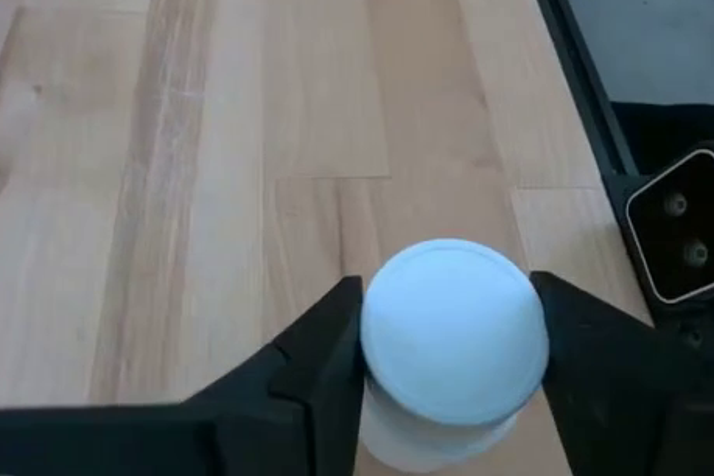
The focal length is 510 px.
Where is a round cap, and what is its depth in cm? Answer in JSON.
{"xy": [451, 313], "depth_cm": 8.5}
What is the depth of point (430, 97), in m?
0.205
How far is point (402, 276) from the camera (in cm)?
8.8
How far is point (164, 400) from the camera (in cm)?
13.6
